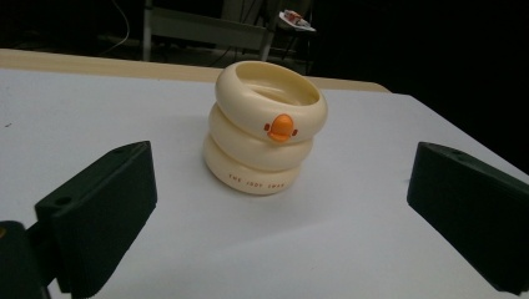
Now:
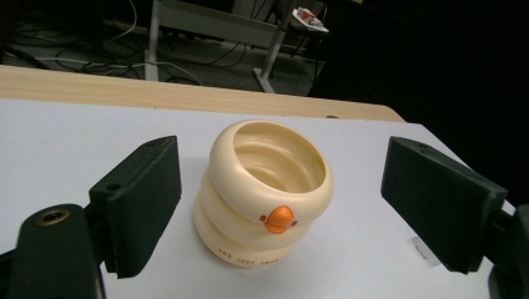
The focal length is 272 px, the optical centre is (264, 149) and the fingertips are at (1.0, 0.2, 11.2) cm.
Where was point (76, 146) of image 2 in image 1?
[89, 106]
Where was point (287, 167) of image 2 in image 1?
[284, 100]
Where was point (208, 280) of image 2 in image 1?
[220, 207]
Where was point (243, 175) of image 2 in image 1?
[248, 96]
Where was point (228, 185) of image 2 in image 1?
[235, 105]
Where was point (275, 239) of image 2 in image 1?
[280, 158]
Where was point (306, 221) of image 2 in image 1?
[306, 135]
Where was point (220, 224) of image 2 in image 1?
[227, 148]
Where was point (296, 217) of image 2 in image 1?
[296, 126]
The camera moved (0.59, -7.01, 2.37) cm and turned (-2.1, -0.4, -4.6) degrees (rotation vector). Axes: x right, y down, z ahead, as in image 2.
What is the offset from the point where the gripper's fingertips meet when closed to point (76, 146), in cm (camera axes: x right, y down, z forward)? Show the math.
In image 1: (89, 106)
Lens distortion: small
Corrected for the turn = (89, 106) rotated by (2.1, 0.4, 4.6) degrees = (95, 82)
Shift in y = 82 - 146 = -64 px
Pixels from centre = 82 - 149 = -67 px
Depth = (focal length · move down - pixels from centre · move ahead) / shift = (272 · (-7.01) - (-67) · 2.37) / (-64) = (-1906.72 - (-158.79)) / (-64) = -1747.93 / (-64) = 27.3 cm
Right of the camera ≈ -19.1 cm
Down from the camera ≈ -0.3 cm
From the fingertips = (right, down, depth) - fingertips = (-19.1, -0.3, 27.3) - (1.0, 0.2, 11.2) = (-20.1, -0.5, 16.1) cm
If I closed now, would that point be between the fingertips? no
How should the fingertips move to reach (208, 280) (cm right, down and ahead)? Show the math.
In image 1: (220, 207)
Lens distortion: small
Corrected for the turn = (220, 207) rotated by (2.1, 0.4, 4.6) degrees = (218, 193)
Shift in y = 193 - 280 = -87 px
Pixels from centre = 193 - 149 = 44 px
Depth = (focal length · move down - pixels from centre · move ahead) / shift = (272 · (-7.01) - 44 · 2.37) / (-87) = (-1906.72 - 104.28) / (-87) = -2011 / (-87) = 23.1 cm
Right of the camera ≈ -4.8 cm
Down from the camera ≈ 11.3 cm
From the fingertips = (right, down, depth) - fingertips = (-4.8, 11.3, 23.1) - (1.0, 0.2, 11.2) = (-5.8, 11.1, 11.9) cm
If I closed now, would that point be between the fingertips? no
